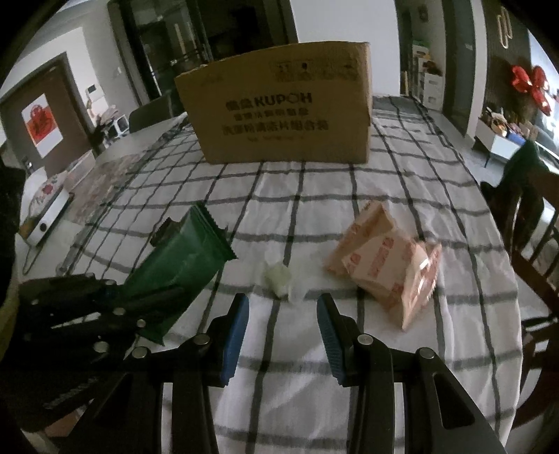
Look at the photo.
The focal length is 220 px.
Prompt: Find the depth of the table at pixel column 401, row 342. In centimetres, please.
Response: 11.5 cm

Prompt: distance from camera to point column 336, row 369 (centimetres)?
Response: 7.5 cm

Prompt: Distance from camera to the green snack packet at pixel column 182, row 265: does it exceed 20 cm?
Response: Nope

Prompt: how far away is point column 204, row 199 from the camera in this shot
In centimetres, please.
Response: 25.0 cm

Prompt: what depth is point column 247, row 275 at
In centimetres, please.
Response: 17.1 cm

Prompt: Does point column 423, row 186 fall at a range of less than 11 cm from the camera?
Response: Nope

